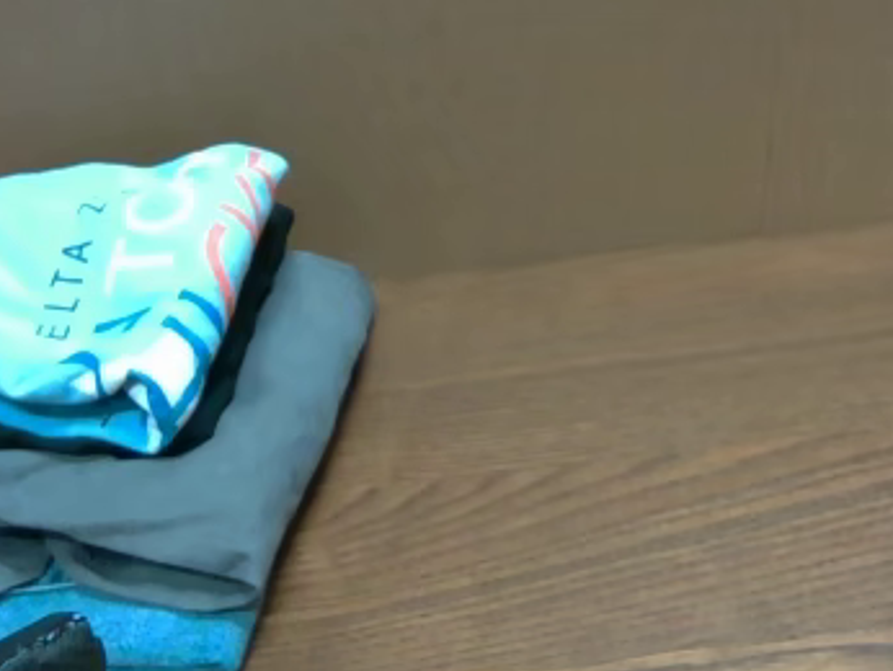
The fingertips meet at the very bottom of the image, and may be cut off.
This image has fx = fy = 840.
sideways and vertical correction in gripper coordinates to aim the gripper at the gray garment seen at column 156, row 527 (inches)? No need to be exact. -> left: 5, down: 5
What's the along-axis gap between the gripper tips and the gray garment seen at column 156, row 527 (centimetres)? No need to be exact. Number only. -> 18
